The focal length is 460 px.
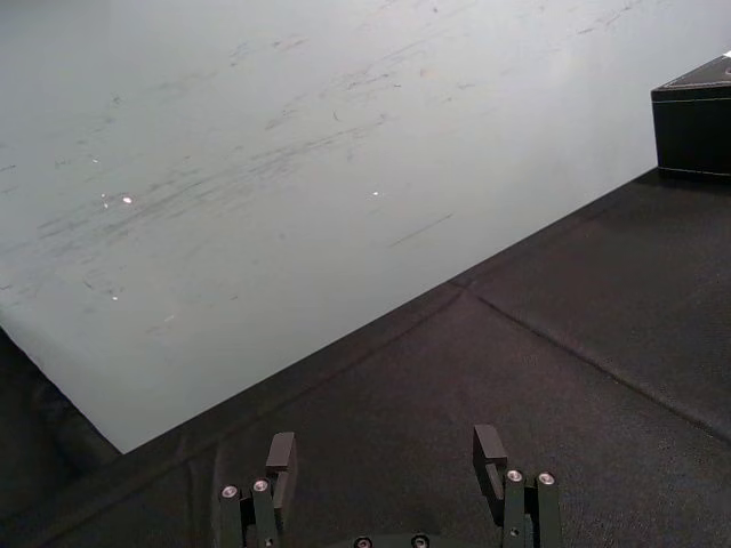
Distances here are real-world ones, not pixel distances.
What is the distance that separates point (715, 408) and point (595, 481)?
0.084m

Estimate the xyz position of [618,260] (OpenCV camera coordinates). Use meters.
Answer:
(0.258, -0.014, 0.467)

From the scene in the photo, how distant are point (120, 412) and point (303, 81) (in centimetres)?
54.2

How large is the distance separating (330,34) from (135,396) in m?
0.581

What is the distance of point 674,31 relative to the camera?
0.742 m

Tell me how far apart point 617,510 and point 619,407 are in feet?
0.275

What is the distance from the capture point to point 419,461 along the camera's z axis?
0.342 meters

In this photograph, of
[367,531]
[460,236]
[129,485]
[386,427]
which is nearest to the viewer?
[367,531]

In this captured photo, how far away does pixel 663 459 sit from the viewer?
0.840 ft

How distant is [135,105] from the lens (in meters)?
0.571

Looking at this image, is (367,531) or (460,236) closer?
(367,531)

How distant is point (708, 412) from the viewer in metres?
0.265

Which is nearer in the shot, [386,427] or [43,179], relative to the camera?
[386,427]

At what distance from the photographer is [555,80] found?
706mm

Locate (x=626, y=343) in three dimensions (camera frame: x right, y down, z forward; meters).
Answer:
(0.203, 0.054, 0.356)

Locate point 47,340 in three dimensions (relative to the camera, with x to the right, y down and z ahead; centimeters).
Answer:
(-44.4, 9.2, 61.9)

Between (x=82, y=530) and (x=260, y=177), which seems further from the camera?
(x=260, y=177)

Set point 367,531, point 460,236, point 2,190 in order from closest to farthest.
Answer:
point 367,531, point 2,190, point 460,236

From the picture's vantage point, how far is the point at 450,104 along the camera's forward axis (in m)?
0.666

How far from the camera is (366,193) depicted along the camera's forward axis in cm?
66.9

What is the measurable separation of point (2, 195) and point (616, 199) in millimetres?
791

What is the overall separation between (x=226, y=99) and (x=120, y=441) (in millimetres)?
519

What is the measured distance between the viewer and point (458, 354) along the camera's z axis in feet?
1.452
